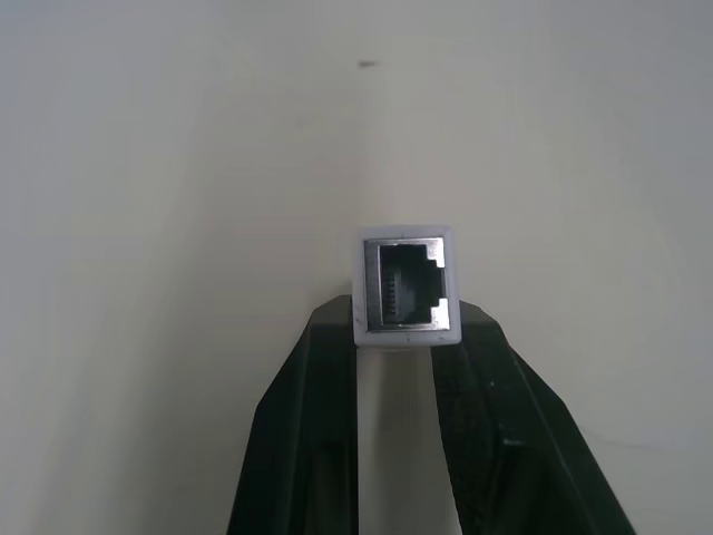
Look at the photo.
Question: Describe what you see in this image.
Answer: Two dark gripper fingers reach up from the bottom of the view, with a small white connector that has a metal-lined socket at their tips. Behind them is a plain, pale surface with a small dark mark near the top.

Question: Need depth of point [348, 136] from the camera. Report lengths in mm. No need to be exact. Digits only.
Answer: 127

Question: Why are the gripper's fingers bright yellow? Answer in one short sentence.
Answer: The gripper's fingers are dark, nearly black, not bright yellow.

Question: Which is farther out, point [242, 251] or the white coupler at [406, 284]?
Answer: point [242, 251]

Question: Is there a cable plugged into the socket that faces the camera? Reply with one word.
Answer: No

